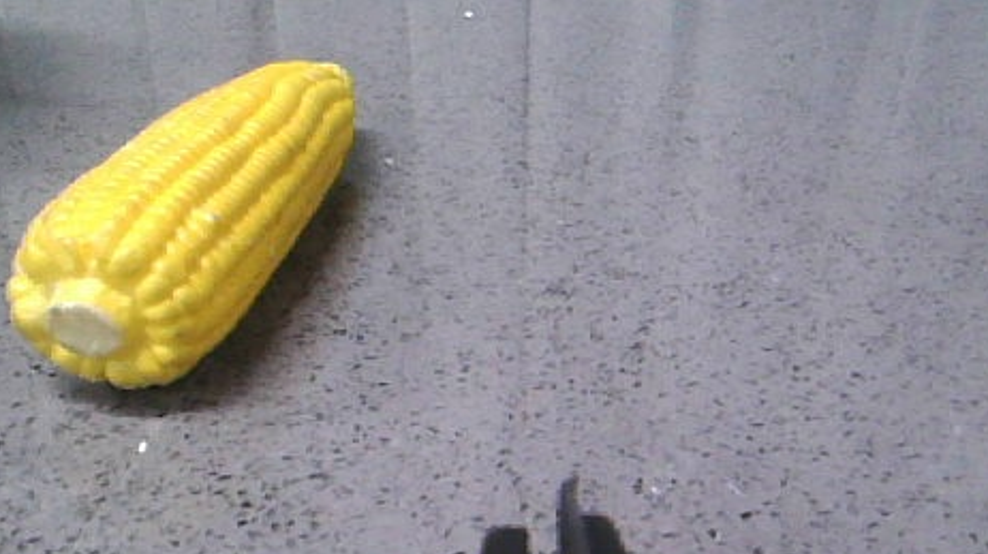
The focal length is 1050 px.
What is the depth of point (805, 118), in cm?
44.2
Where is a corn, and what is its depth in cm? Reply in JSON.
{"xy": [150, 255], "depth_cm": 23.5}
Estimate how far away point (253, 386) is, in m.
0.264
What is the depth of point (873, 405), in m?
0.263
